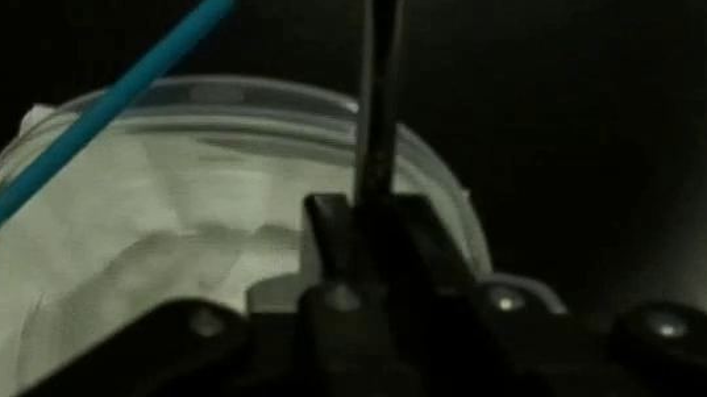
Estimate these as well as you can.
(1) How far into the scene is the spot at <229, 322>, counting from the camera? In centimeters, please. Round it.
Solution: 12 cm
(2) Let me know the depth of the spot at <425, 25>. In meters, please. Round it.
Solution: 0.36 m
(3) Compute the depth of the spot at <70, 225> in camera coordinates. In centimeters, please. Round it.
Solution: 34 cm
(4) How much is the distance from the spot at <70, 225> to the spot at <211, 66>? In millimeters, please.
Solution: 79 mm
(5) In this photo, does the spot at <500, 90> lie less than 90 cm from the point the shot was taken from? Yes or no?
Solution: yes
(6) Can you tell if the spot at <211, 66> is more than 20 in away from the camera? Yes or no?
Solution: no
